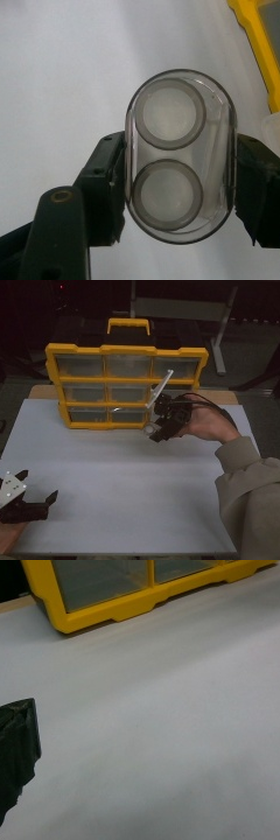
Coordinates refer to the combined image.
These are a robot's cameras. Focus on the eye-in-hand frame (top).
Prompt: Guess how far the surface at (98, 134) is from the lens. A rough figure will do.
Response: 275 millimetres.

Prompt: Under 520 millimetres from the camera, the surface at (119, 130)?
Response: Yes.

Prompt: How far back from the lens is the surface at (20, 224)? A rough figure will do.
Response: 269 millimetres.

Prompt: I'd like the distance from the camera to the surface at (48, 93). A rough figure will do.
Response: 280 millimetres.

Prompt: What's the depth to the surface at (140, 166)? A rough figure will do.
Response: 82 millimetres.

